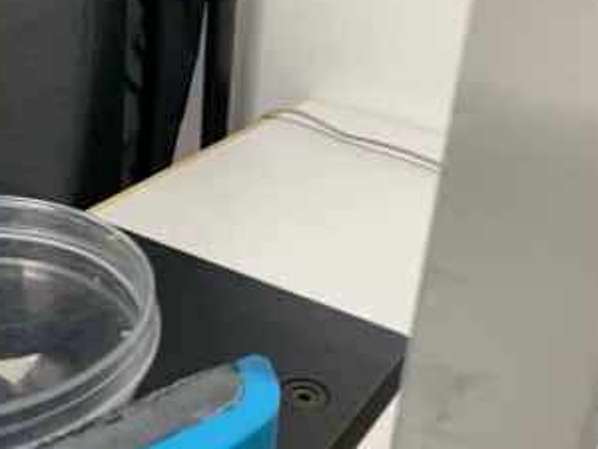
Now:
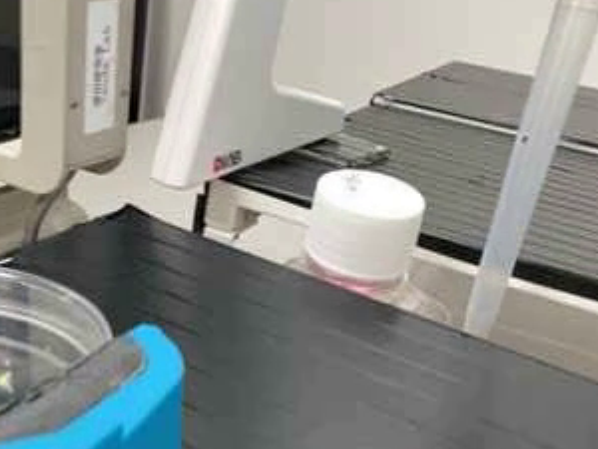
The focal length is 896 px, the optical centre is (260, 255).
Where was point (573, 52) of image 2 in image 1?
out of view
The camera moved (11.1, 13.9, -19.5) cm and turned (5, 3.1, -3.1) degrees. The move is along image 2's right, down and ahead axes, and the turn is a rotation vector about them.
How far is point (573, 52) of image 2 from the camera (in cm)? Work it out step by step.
In image 1: out of view, so can't triangulate
Depth ~ 28.6 cm
